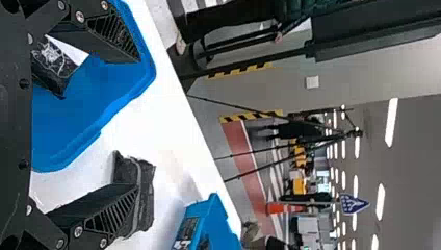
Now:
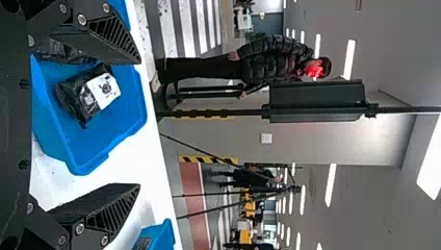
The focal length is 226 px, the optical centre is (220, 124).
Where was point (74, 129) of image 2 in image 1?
[47, 103]
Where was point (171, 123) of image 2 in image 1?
[205, 84]
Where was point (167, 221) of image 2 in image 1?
[214, 195]
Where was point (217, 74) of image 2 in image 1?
[246, 18]
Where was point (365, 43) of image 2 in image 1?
out of view
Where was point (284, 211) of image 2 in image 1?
[336, 156]
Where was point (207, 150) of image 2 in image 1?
[248, 106]
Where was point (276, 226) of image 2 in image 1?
[329, 171]
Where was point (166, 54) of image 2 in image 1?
[186, 9]
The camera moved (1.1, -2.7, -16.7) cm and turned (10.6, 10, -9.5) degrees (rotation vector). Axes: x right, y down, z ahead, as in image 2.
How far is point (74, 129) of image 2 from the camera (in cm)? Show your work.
Same point in image 1: (47, 103)
Lens distortion: small
Corrected for the turn = (47, 103) rotated by (-10.6, -10, 9.5) degrees = (-19, 108)
Parallax in x = -19 - 74 = -93 px
Pixels from centre = -19 - 220 = -239 px
Depth = (focal length * move right - pixels from centre * move ahead) / parallax = (226 * 1.1 - (-239) * (-16.7)) / (-93) = (248.6 - 3991.3) / (-93) = -3742.7 / (-93) = 40.2 cm
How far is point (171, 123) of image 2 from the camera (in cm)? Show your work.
Same point in image 1: (205, 84)
Lens distortion: small
Corrected for the turn = (205, 84) rotated by (-10.6, -10, 9.5) degrees = (169, 120)
Parallax in y = 120 - 123 = -3 px, too small to triangulate
Estimated depth ~ 285.4 cm
